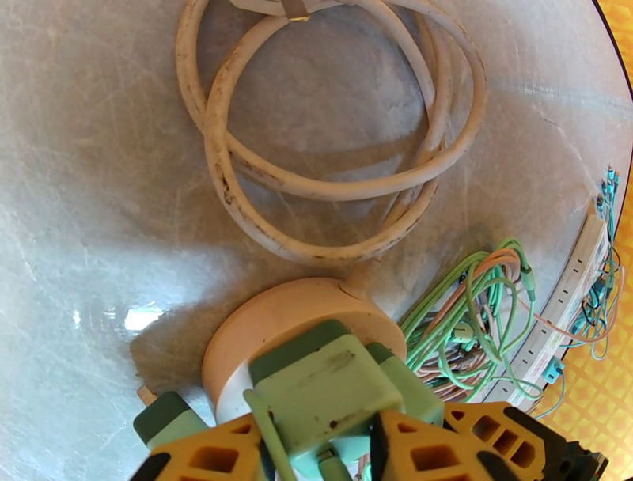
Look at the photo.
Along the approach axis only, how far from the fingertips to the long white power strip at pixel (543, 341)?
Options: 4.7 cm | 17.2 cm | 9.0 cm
17.2 cm
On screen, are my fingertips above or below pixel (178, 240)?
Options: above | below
below
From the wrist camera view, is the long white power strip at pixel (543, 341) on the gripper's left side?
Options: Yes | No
No
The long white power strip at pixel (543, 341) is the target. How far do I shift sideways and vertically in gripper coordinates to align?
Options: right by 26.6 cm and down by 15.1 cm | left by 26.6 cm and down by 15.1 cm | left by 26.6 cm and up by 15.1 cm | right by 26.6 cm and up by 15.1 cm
right by 26.6 cm and down by 15.1 cm
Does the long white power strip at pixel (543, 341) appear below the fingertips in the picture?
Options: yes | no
no
